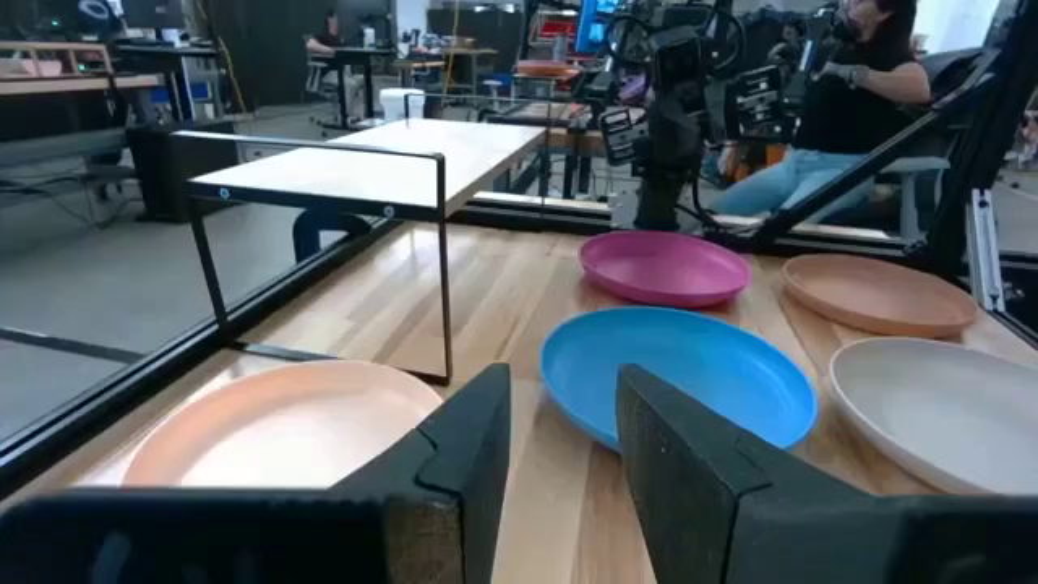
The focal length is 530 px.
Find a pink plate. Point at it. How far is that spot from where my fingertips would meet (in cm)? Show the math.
Where the fingertips would meet: at (571, 388), depth ~ 11.0 cm
Pink plate: at (660, 268), depth ~ 64.9 cm
Forward = object depth - fingertip depth = 64.9 - 11.0 = 53.9 cm
Right of the fingertips ~ 16.1 cm
Down from the fingertips ~ -5.4 cm
Total distance = sqrt(forward**2 + right**2 + down**2) = sqrt(53.9**2 + 16.1**2 + (-5.4)**2) = 56.5 cm
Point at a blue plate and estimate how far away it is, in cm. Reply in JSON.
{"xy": [716, 362], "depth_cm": 43.7}
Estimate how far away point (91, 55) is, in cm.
308.5
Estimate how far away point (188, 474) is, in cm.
31.6
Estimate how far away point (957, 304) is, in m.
0.575
